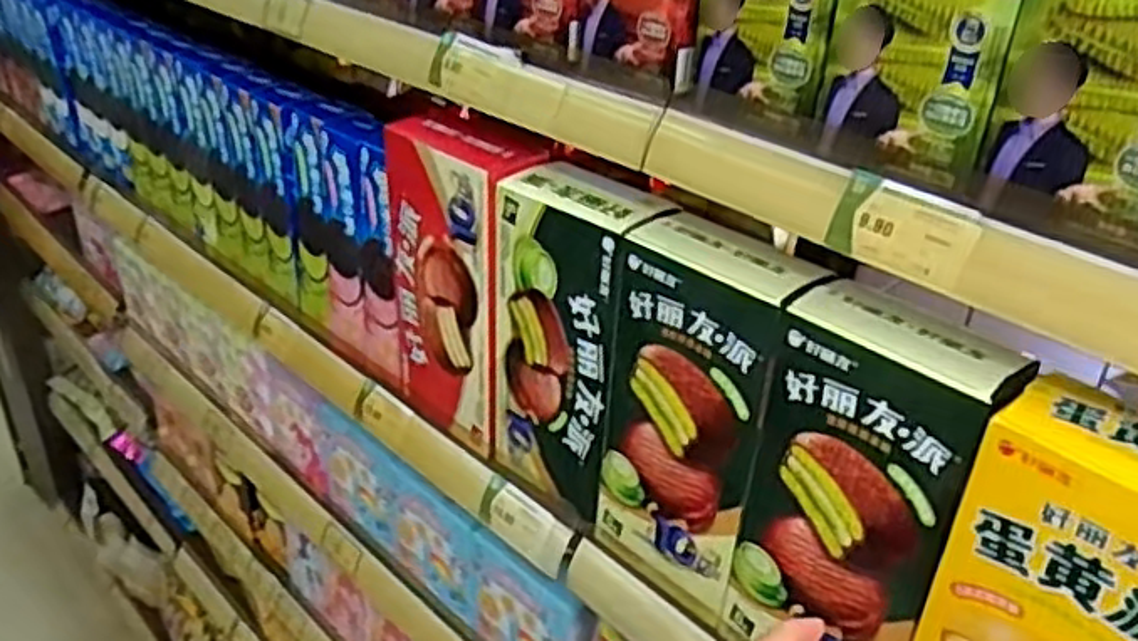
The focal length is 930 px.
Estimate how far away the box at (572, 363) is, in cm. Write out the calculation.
Edge pixels: (598, 174), (517, 475)
Real span ≈ 22.1 cm
Span in pixels = √((598 − 517)² + (475 − 174)²) = 312 px
Distance = focal length × real span / span in pixels = 930 × 22.1 / 312 = 65.9 cm
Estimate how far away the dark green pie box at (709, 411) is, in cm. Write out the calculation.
Edge pixels: (739, 234), (630, 554)
Real span ≈ 21.1 cm
Span in pixels = √((739 − 630)² + (554 − 234)²) = 338 px
Distance = focal length × real span / span in pixels = 930 × 21.1 / 338 = 58.1 cm
